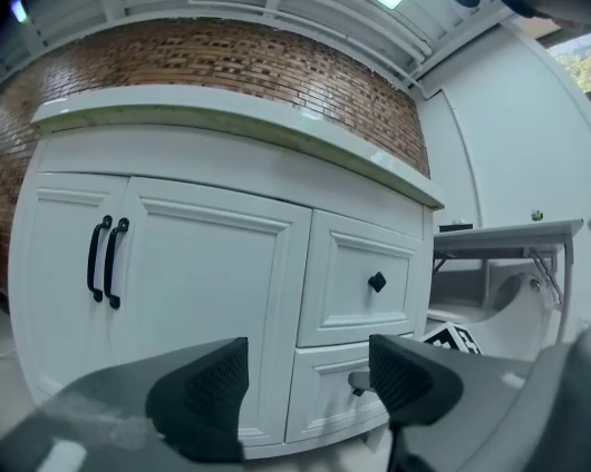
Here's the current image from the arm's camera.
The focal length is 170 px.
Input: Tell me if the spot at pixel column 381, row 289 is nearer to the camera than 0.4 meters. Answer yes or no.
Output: yes
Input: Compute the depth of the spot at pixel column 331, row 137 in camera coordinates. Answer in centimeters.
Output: approx. 24.8 centimeters
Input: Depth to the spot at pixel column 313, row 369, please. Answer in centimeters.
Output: approx. 22.4 centimeters
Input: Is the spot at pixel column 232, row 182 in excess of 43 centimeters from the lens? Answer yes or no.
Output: no
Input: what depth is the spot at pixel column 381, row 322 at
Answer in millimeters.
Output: approx. 273 millimeters
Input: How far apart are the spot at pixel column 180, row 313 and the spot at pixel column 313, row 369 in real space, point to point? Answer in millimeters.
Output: approx. 220 millimeters
